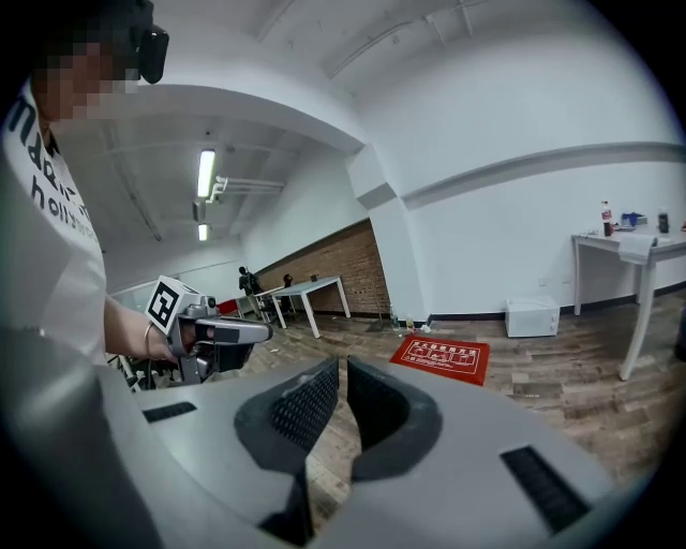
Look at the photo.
the spot at column 451, row 217 camera distance ... 1.39m.
more distant of the spot at column 362, row 335 / the spot at column 280, row 292 ... The spot at column 280, row 292.
farthest of the spot at column 491, row 306 and the spot at column 295, row 264 ... The spot at column 295, row 264.
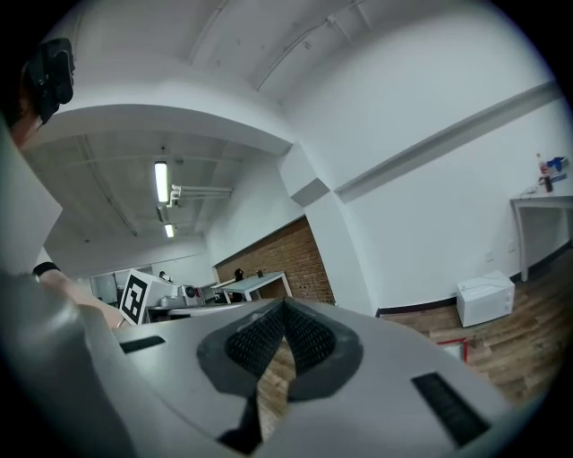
the spot at column 312, row 226 camera distance ... 1.51m.
more distant of the spot at column 370, row 142 / the spot at column 174, row 206 ... The spot at column 174, row 206.
farthest of the spot at column 213, row 228 and the spot at column 264, row 137 ... The spot at column 213, row 228.
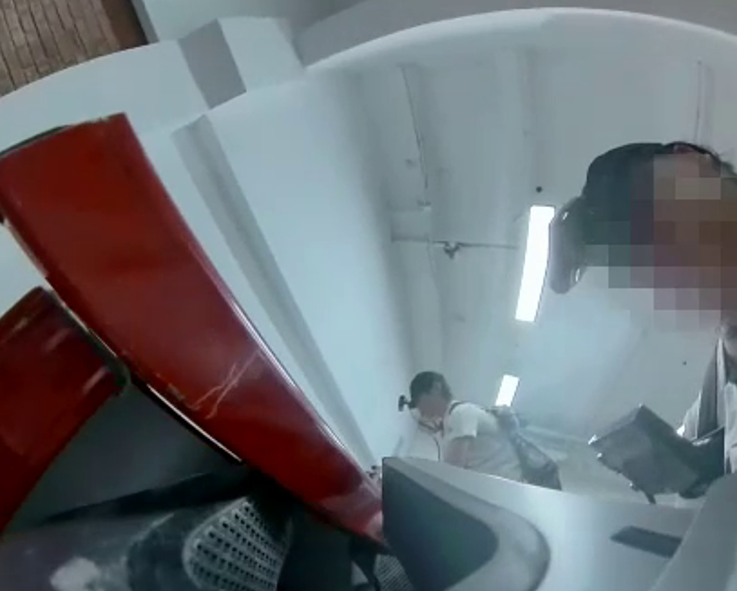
the spot at column 372, row 193 camera distance ... 2.57m.
more distant of the spot at column 410, row 274 / the spot at column 569, row 173 ... The spot at column 410, row 274.
